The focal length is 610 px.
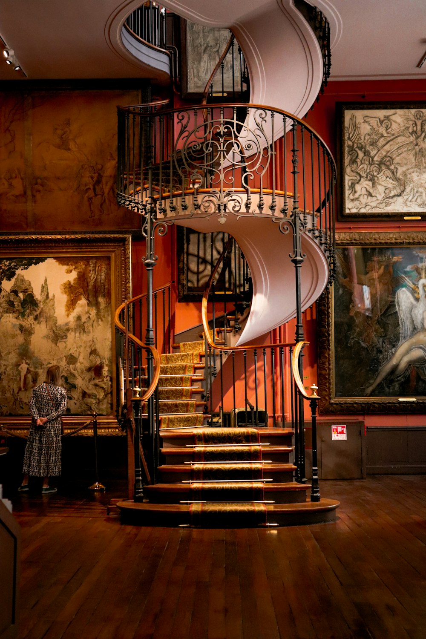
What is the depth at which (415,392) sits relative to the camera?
759cm

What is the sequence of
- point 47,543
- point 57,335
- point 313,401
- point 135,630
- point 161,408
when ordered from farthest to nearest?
point 57,335 → point 161,408 → point 313,401 → point 47,543 → point 135,630

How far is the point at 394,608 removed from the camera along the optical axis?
288 cm

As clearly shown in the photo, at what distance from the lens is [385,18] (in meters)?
6.92

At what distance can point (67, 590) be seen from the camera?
126 inches

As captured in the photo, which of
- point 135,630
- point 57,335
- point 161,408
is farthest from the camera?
point 57,335

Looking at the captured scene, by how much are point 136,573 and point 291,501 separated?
1.86 meters

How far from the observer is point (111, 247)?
7.60m

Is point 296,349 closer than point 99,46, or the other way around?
point 296,349

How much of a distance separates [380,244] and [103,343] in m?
3.66

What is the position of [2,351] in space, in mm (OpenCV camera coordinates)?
(-2561, 391, 7457)

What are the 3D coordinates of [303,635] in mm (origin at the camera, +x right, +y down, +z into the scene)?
(379, 1332, 2582)

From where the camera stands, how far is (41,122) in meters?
7.79

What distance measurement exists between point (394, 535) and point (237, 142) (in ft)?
11.9

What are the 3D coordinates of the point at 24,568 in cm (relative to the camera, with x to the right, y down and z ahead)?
(-110, 145, 357)

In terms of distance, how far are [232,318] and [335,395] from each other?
5.57ft

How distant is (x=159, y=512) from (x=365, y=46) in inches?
232

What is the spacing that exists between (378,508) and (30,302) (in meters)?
4.67

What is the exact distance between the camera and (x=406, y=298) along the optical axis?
7660 mm

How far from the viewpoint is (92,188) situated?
7.73 metres

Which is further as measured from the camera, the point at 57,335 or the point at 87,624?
the point at 57,335

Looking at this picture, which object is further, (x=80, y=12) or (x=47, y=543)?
(x=80, y=12)

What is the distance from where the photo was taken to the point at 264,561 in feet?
12.1
